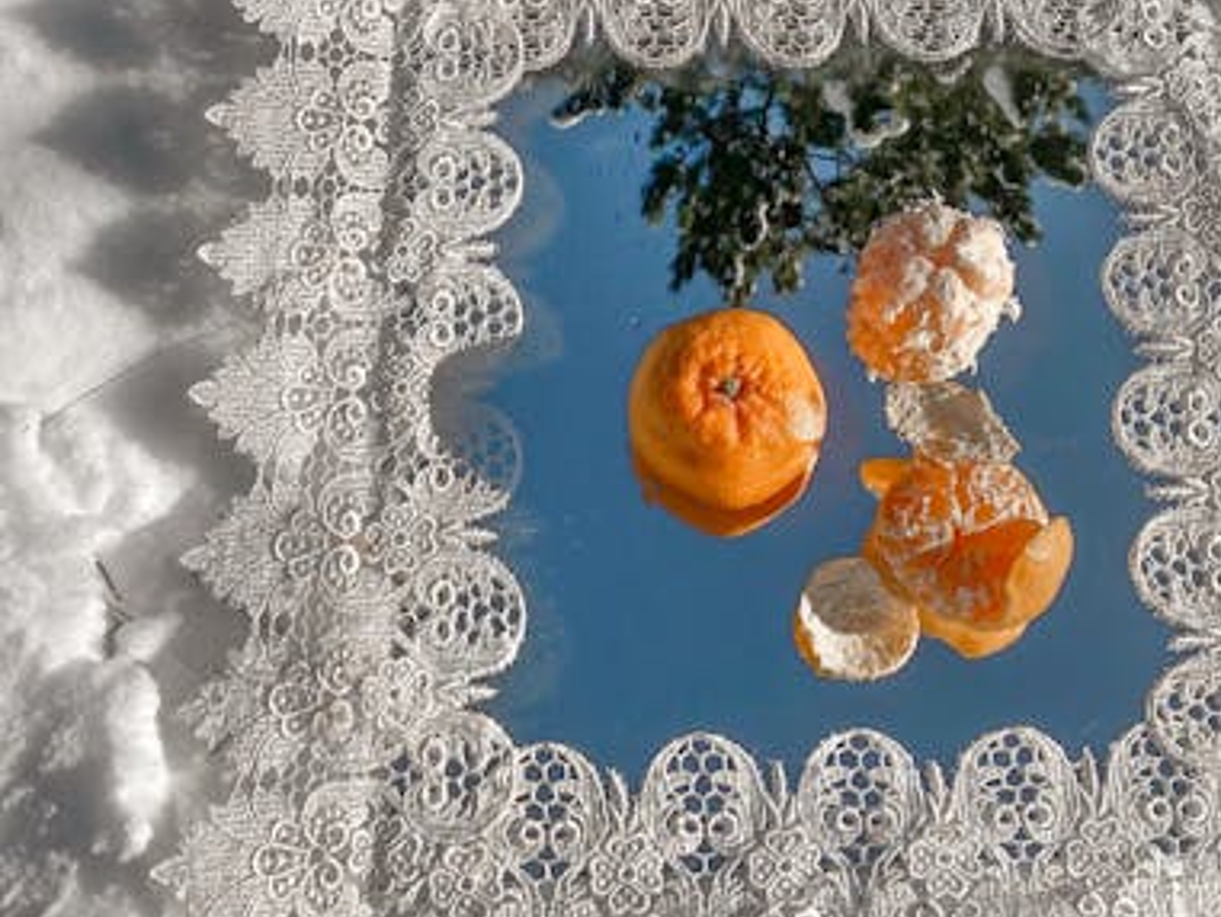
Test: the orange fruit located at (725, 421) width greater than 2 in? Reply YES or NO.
YES
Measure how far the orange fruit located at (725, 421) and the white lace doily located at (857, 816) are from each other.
5.3 in
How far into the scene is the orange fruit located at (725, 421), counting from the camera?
31.3 in
